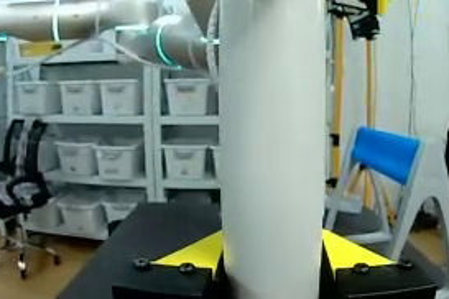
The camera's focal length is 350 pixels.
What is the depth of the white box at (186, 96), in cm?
221.7
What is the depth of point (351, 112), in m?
2.744
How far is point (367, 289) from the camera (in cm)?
6.5
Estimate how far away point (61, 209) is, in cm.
202.7
